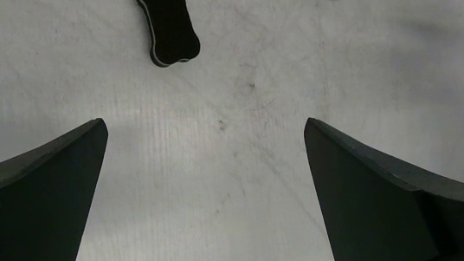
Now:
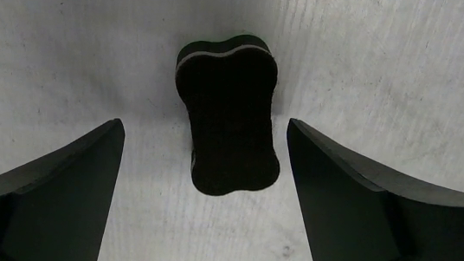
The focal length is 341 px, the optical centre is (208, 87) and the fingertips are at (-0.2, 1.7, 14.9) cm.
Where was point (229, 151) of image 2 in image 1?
[172, 32]
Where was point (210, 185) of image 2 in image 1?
[165, 55]
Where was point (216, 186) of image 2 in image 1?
[169, 56]
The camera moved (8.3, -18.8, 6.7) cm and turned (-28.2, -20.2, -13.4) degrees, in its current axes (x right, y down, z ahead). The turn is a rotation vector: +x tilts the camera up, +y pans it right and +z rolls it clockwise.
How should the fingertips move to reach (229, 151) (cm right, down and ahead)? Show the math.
In image 1: (172, 32)
Lens distortion: small
Corrected for the turn = (172, 32) rotated by (28.2, 20.2, 13.4) degrees = (345, -173)
Parallax in y = -173 - 151 = -324 px
Pixels from centre = -173 - 87 = -260 px
Depth = (focal length · move down - pixels from centre · move ahead) / parallax = (341 · (-18.8) - (-260) · 6.7) / (-324) = (-6410.8 - (-1742)) / (-324) = -4668.8 / (-324) = 14.4 cm
Right of the camera = (x - centre x) · depth / focal length = (229 - 208) · 14.4 / 341 = 0.9 cm
Down from the camera = (y - centre y) · depth / focal length = (151 - 87) · 14.4 / 341 = 2.7 cm
From the fingertips = (right, down, depth) - fingertips = (0.9, 2.7, 14.4) - (-0.2, 1.7, 14.9) = (1.1, 1.0, -0.5) cm
If I closed now, would that point be between the fingertips? yes
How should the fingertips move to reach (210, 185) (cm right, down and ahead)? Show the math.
In image 1: (165, 55)
Lens distortion: small
Corrected for the turn = (165, 55) rotated by (28.2, 20.2, 13.4) degrees = (326, -139)
Parallax in y = -139 - 185 = -324 px
Pixels from centre = -139 - 87 = -226 px
Depth = (focal length · move down - pixels from centre · move ahead) / parallax = (341 · (-18.8) - (-226) · 6.7) / (-324) = (-6410.8 - (-1514.2)) / (-324) = -4896.6 / (-324) = 15.1 cm
Right of the camera = (x - centre x) · depth / focal length = (210 - 208) · 15.1 / 341 = 0.1 cm
Down from the camera = (y - centre y) · depth / focal length = (185 - 87) · 15.1 / 341 = 4.3 cm
From the fingertips = (right, down, depth) - fingertips = (0.1, 4.3, 15.1) - (-0.2, 1.7, 14.9) = (0.3, 2.6, 0.2) cm
If I closed now, would that point be between the fingertips? maybe
